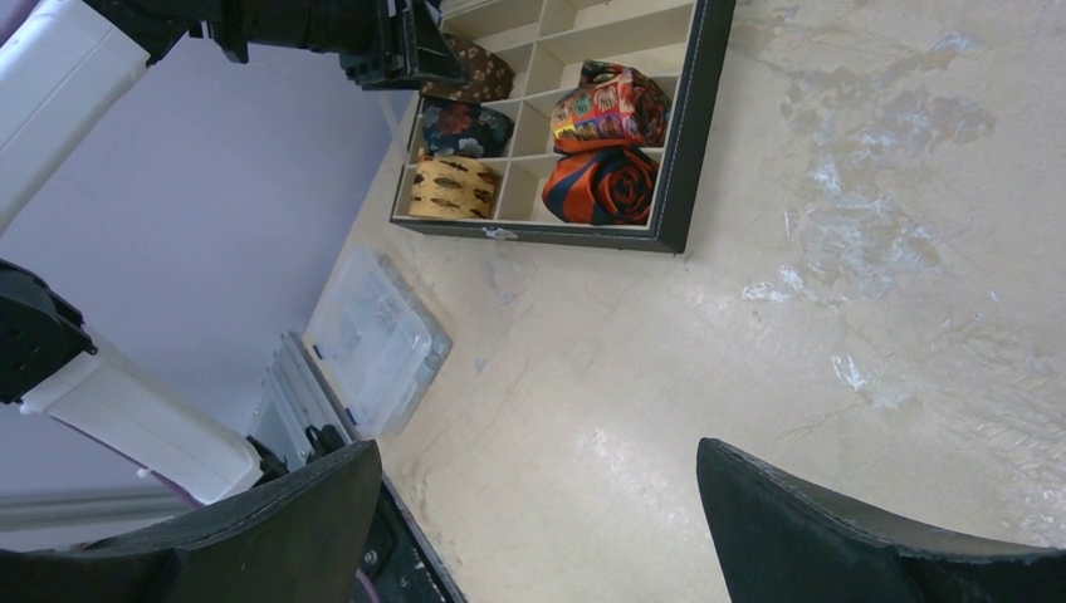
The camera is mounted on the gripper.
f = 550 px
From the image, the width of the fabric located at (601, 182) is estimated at 8 centimetres.
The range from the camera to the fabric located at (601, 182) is 39 centimetres.
